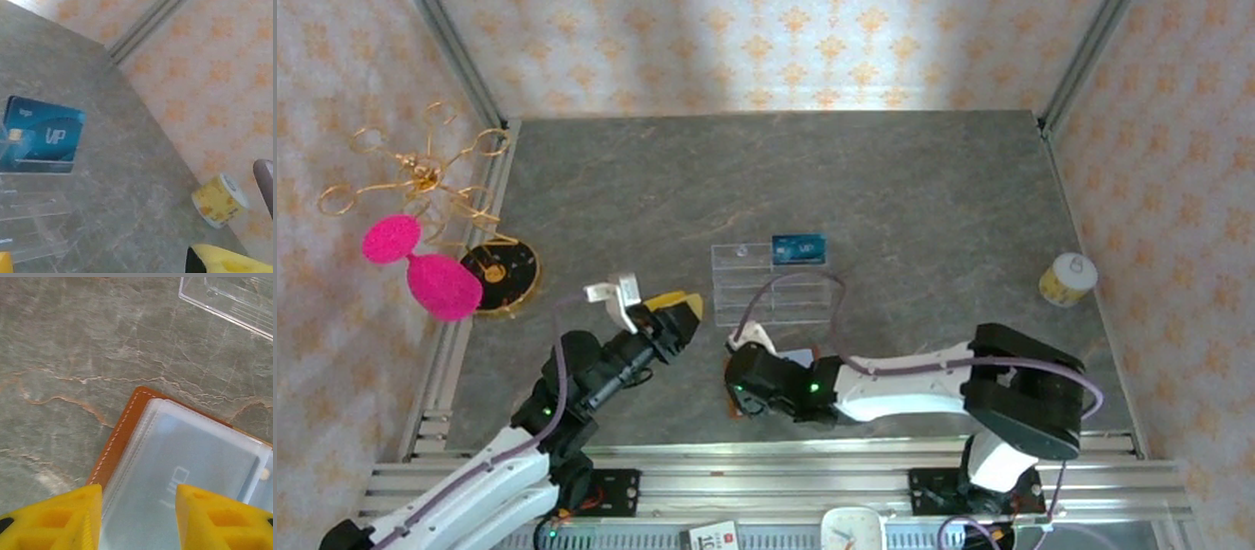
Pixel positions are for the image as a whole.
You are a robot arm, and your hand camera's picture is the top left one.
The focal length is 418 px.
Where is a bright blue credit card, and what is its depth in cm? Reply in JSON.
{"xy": [41, 137], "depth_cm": 32.1}
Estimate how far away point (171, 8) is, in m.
0.921
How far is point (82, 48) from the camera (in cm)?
84.5
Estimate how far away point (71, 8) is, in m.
0.827
